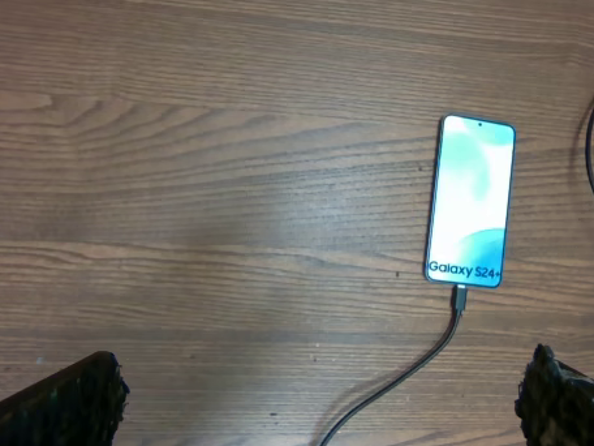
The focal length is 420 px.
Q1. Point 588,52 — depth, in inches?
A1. 16.3 in

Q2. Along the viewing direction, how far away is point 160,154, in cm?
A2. 37.7 cm

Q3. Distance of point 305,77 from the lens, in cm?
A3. 39.1 cm

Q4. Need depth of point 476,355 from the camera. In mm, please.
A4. 387 mm

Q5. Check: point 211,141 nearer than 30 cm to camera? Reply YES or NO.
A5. NO

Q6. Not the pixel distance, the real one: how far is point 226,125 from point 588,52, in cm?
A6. 37.6 cm

